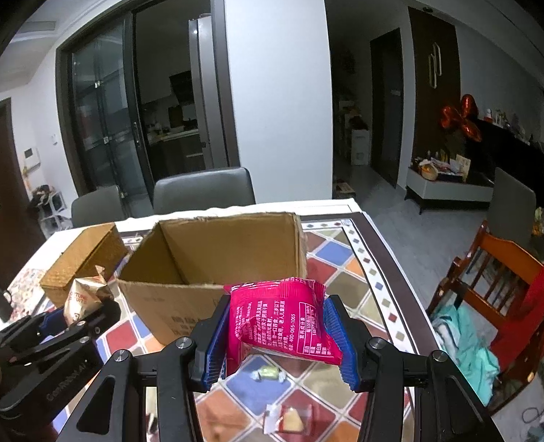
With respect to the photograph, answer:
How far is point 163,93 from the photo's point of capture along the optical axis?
2.83 metres

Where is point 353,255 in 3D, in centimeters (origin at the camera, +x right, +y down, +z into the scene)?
(16.9, 7.0, 44.3)

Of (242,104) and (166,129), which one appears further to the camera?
(166,129)

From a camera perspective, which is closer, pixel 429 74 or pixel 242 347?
pixel 242 347

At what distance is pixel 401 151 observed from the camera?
2.22 metres

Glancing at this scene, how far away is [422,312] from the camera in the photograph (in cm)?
28.9

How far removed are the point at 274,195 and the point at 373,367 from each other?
1435mm

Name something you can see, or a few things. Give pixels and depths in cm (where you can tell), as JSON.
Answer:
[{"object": "clear-wrapped snack", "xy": [289, 418]}, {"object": "wooden chair", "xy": [502, 280]}, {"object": "cardboard box", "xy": [226, 251], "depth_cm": 35.5}, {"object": "pink snack packet", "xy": [280, 316], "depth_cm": 8.5}]

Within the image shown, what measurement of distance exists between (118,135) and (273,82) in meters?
1.21

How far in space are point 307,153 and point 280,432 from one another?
4.428ft

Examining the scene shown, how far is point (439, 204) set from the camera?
1964 mm

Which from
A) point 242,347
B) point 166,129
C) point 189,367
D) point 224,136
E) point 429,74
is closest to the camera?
point 189,367

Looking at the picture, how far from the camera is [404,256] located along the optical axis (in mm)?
1441

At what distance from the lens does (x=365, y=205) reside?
7.080 feet

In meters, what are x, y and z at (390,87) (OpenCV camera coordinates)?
(1.472, -1.744, 2.199)

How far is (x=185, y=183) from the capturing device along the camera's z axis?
0.72 metres

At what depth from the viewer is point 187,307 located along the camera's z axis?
0.22 metres

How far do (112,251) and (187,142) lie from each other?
306.1 cm
